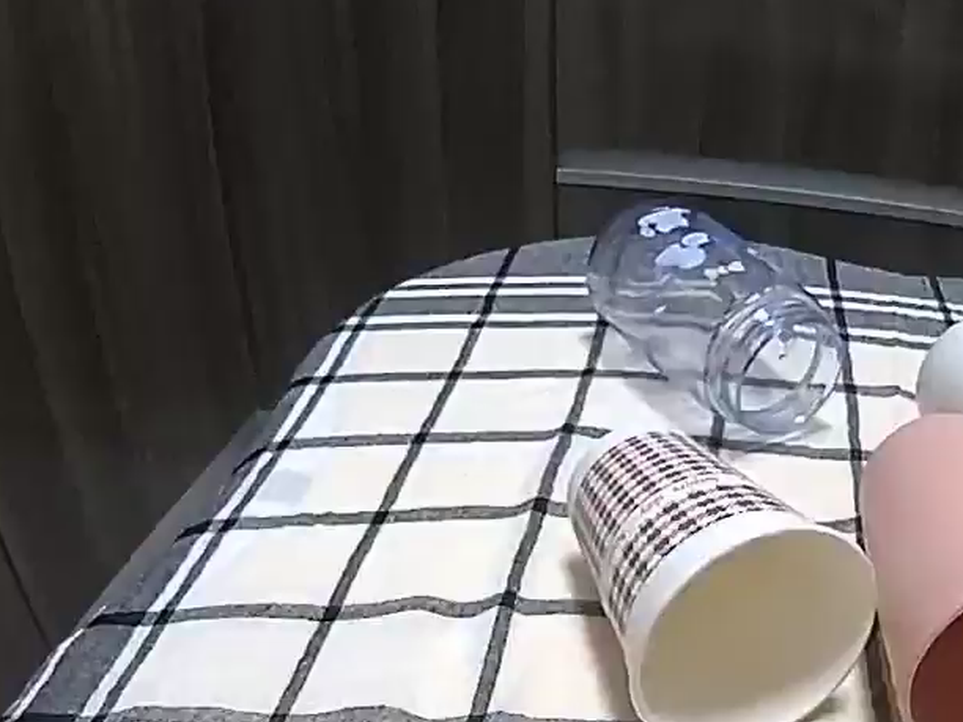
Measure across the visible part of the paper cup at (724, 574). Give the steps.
True size ≈ 6.4 cm
Edge pixels: (608, 615), (840, 535)
Size in pixels = √((840 - 608)² + (615 - 535)²) = 245 px
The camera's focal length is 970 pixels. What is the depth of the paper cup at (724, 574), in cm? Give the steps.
Distance from the camera = focal length × true size / size in pixels = 970 × 6.4 / 245 = 25.3 cm
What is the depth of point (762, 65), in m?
0.811
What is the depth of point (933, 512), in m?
0.269
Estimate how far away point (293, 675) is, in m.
0.284
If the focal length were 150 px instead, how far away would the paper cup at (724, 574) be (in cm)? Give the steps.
Distance from the camera = focal length × true size / size in pixels = 150 × 6.4 / 245 = 3.9 cm
